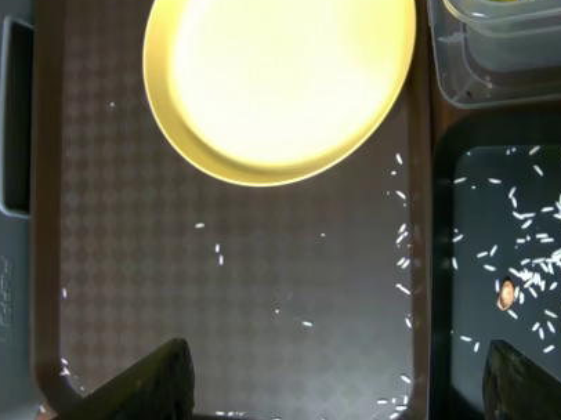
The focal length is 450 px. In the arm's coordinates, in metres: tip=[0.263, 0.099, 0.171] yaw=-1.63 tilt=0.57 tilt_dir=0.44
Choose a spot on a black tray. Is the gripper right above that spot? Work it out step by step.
Black tray: pixel (470, 210)
Spot straight below the gripper: (422, 295)
Gap right in the image ≈ 0.027 m
Gap up in the image ≈ 0.049 m
Image right, in the arm's axes = (cos(yaw), sin(yaw)) = (cos(-1.63), sin(-1.63)) = (-0.059, -0.998)
Image up, in the arm's axes = (-sin(yaw), cos(yaw)) = (0.998, -0.059)
Move = gap right × image right + gap up × image up = 0.027 × (-0.059, -0.998) + 0.049 × (0.998, -0.059) = (0.047, -0.030) m
New position = tip + move = (0.263, 0.099) + (0.047, -0.030) = (0.310, 0.069) m
Length of the move = √(0.047² + (-0.030)²) = 0.056 m
Lined up (within 0.02 m)? 0.056 ≥ 0.02, so no
